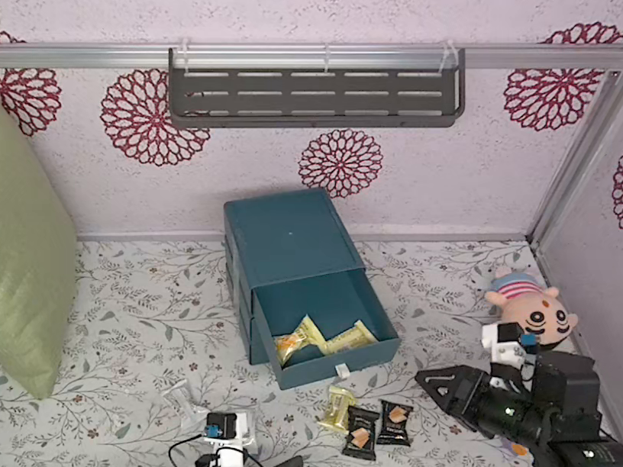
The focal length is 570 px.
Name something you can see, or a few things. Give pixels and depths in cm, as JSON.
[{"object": "green pillow", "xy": [4, 272], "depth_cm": 86.5}]
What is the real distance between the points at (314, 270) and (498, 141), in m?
0.523
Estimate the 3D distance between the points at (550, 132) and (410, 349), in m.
0.507
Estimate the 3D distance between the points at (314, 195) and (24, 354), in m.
0.559
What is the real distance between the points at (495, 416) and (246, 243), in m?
0.445
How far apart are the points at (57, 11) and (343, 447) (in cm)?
84.4
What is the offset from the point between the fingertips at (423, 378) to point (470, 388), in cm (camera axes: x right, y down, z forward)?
2.4, -0.5, -10.6
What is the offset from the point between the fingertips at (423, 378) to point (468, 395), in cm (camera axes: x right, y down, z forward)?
2.1, 0.4, -10.8
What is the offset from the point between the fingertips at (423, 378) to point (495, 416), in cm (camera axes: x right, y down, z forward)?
5.2, 2.8, -11.5
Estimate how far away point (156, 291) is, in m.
1.150
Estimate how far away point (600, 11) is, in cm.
92.6
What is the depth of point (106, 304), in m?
1.134
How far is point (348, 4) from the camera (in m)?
0.912
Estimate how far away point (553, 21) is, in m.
0.935
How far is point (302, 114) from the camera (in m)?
0.958
